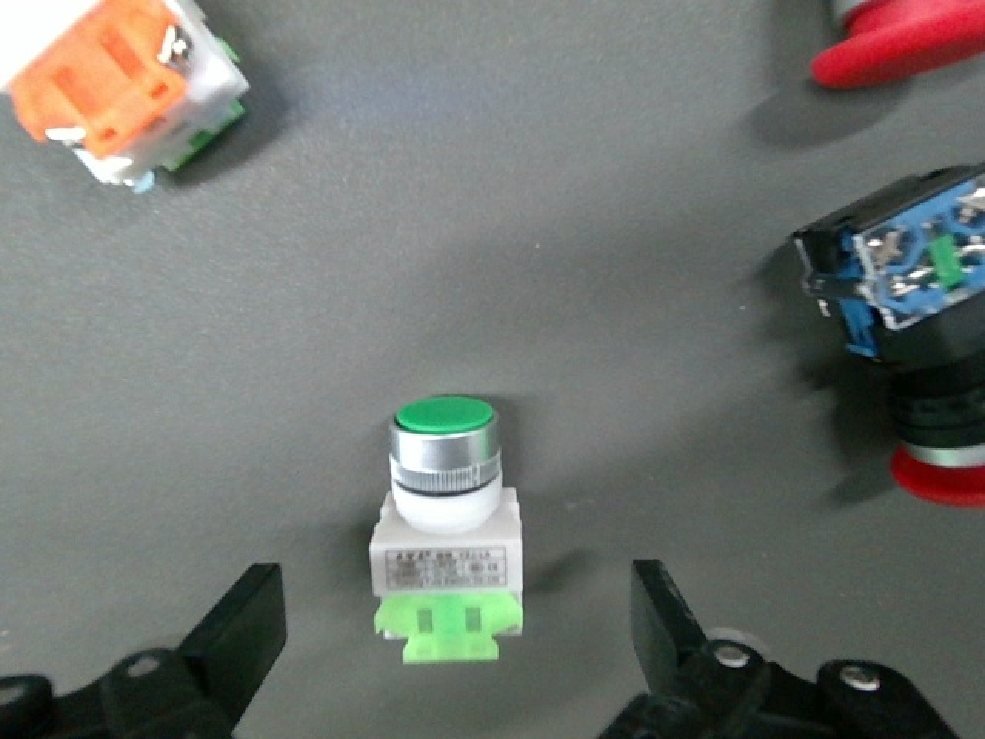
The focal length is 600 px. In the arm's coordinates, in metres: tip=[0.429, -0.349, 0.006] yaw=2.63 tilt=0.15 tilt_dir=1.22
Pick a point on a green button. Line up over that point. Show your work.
Green button: pixel (445, 531)
Where the gripper would land: (459, 601)
Error right in the picture ~ -0.002 m
Error up in the picture ~ 0.029 m
Picture right, in the arm's axes = (cos(yaw), sin(yaw)) = (cos(2.63), sin(2.63)) = (-0.872, 0.490)
Picture up, in the arm's axes = (-sin(yaw), cos(yaw)) = (-0.490, -0.872)
Move = error right * picture right + error up * picture up = -0.002 * (-0.872, 0.490) + 0.029 * (-0.490, -0.872) = (-0.012, -0.026) m
New position = tip + move = (0.429, -0.349) + (-0.012, -0.026) = (0.417, -0.375) m
Length of the move = sqrt((-0.012)**2 + (-0.026)**2) = 0.029 m
Lined up before the move (within 0.02 m)? 0.029 >= 0.02, so no
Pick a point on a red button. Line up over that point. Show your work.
Red button: pixel (908, 48)
Where the gripper would land: (459, 601)
Error right in the picture ~ 0.094 m
Error up in the picture ~ 0.132 m
Picture right, in the arm's axes = (cos(yaw), sin(yaw)) = (cos(2.63), sin(2.63)) = (-0.872, 0.490)
Picture up, in the arm's axes = (-sin(yaw), cos(yaw)) = (-0.490, -0.872)
Move = error right * picture right + error up * picture up = 0.094 * (-0.872, 0.490) + 0.132 * (-0.490, -0.872) = (-0.147, -0.069) m
New position = tip + move = (0.429, -0.349) + (-0.147, -0.069) = (0.282, -0.418) m
Length of the move = sqrt((-0.147)**2 + (-0.069)**2) = 0.162 m
Lined up before the move (within 0.02 m)? 0.162 >= 0.02, so no
